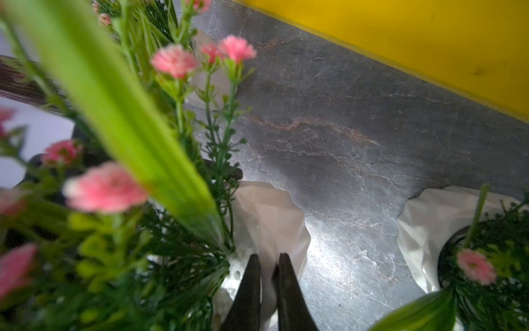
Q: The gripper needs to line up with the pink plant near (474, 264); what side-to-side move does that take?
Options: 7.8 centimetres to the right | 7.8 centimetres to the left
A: 7.8 centimetres to the right
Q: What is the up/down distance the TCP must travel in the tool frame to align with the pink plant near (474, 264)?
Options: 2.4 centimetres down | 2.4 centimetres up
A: 2.4 centimetres up
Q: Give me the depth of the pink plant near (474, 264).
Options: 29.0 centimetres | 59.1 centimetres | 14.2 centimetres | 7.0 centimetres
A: 7.0 centimetres
